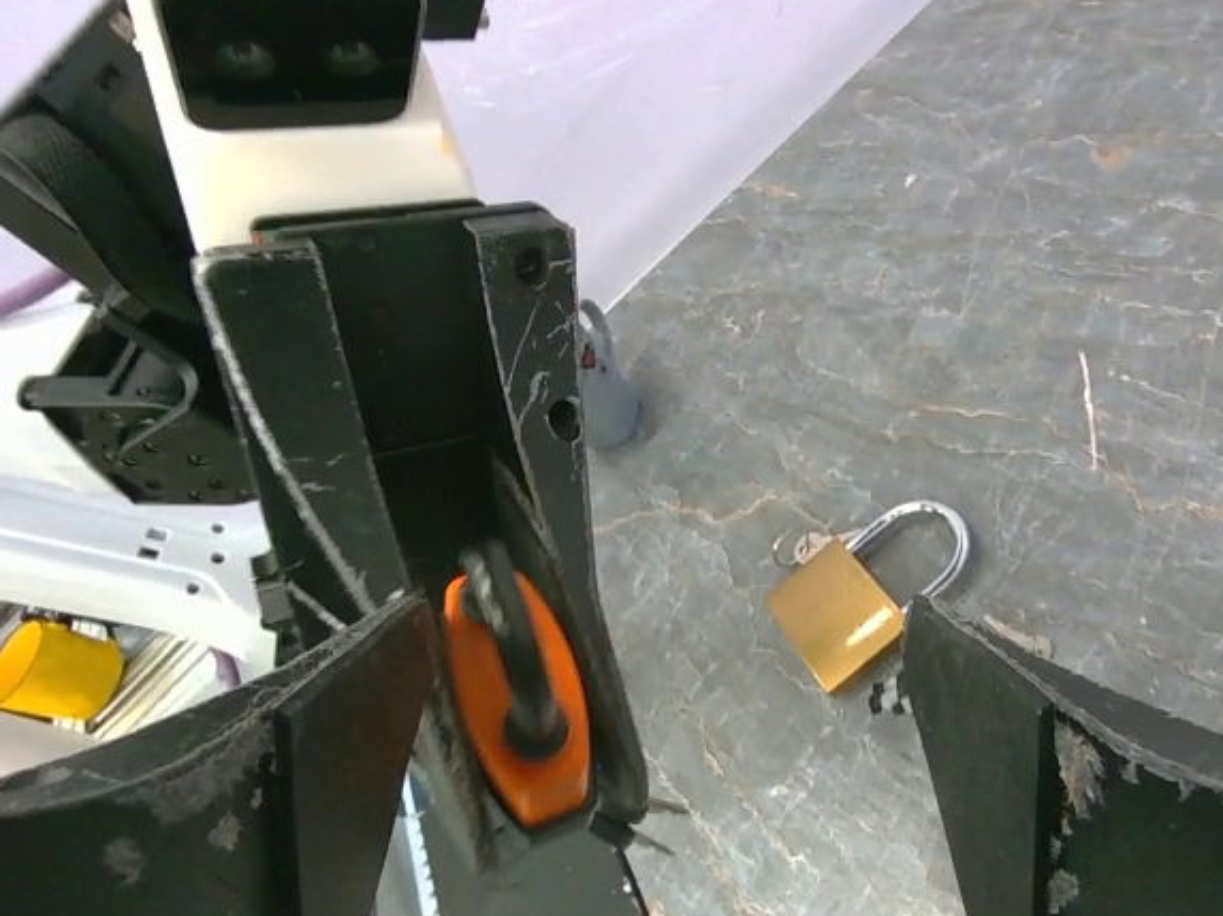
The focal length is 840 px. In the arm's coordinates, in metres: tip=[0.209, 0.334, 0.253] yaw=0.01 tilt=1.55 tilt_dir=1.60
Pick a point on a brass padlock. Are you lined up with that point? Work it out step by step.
Brass padlock: at (833, 609)
Spot straight below the gripper: (1023, 900)
Gap right in the image ≈ -0.051 m
Gap up in the image ≈ 0.134 m
Image right, in the arm's axes = (cos(yaw), sin(yaw)) = (cos(0.01), sin(0.01)) = (1.000, 0.010)
Image up, in the arm's axes = (-sin(yaw), cos(yaw)) = (-0.010, 1.000)
Move = gap right · image right + gap up · image up = -0.051 · (1.000, 0.010) + 0.134 · (-0.010, 1.000) = (-0.052, 0.133) m
New position = tip + move = (0.209, 0.334) + (-0.052, 0.133) = (0.157, 0.467) m
Length of the move = √((-0.052)² + 0.133²) = 0.143 m
Lined up (within 0.02 m)? 0.143 ≥ 0.02, so no
